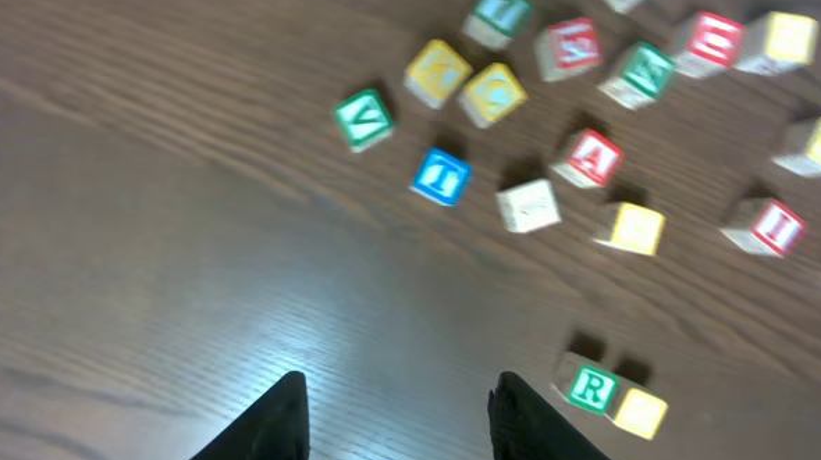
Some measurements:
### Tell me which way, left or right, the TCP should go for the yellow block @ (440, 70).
Right.

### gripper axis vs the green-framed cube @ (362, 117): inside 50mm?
Yes.

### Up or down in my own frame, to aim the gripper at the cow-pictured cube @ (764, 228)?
Down.

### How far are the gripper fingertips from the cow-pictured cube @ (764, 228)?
Approx. 342mm.

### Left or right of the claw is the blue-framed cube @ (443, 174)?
Right.

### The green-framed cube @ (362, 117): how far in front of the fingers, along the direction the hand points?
Approx. 234mm.

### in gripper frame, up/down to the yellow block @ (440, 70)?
Up 41mm.

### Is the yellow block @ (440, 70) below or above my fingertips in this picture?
Above.

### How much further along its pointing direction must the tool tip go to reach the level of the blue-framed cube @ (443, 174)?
Approx. 222mm.

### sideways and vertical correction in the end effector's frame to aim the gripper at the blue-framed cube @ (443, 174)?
Right 32mm / down 23mm.

